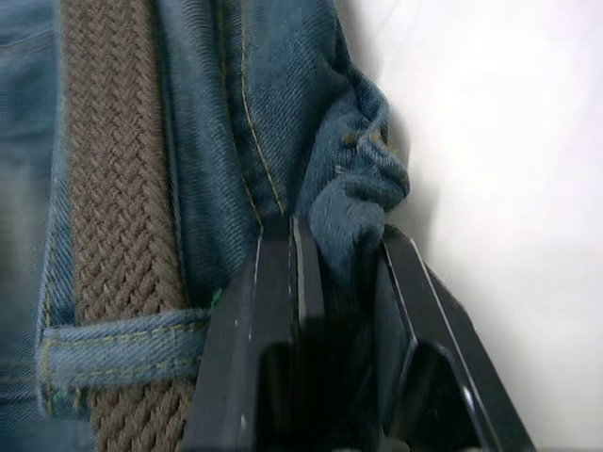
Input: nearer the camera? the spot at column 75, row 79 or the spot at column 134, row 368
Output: the spot at column 134, row 368
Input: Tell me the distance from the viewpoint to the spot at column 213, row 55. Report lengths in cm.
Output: 11.0 centimeters
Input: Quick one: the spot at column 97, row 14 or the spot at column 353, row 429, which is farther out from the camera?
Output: the spot at column 97, row 14
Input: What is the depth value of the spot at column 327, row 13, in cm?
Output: 10.5 centimeters
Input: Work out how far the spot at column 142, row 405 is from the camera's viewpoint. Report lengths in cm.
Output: 7.3 centimeters
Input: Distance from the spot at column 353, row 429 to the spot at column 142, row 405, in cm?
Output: 4.2 centimeters
